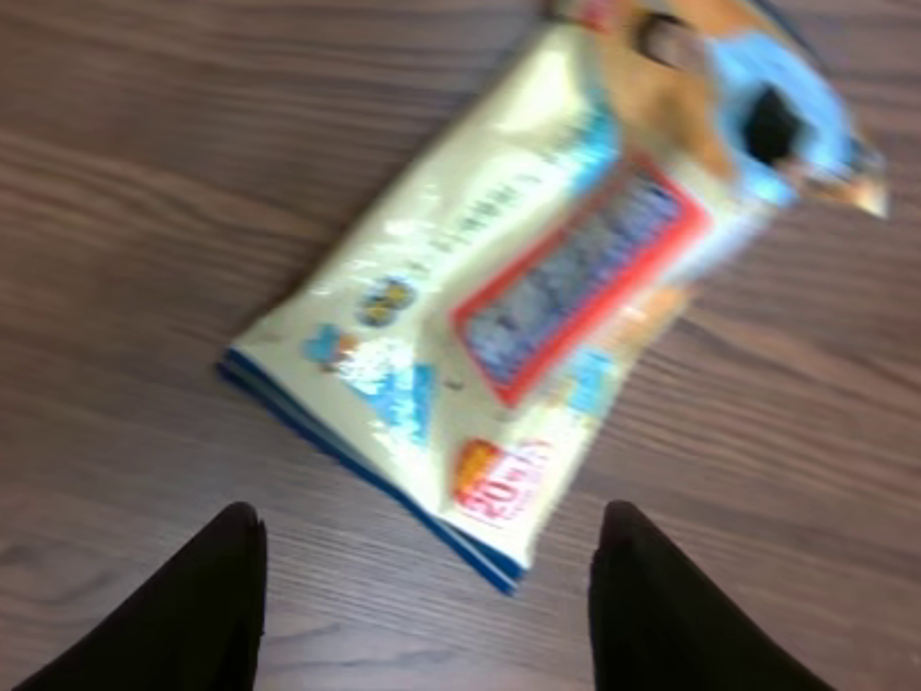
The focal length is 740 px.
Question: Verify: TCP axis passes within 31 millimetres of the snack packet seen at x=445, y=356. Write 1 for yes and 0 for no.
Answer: 0

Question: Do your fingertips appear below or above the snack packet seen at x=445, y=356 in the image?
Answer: below

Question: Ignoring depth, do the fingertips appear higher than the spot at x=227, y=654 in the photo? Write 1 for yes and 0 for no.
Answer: 1

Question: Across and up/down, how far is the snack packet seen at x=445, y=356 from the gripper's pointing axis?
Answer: right: 11 millimetres, down: 60 millimetres

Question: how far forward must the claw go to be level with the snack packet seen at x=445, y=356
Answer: around 141 millimetres

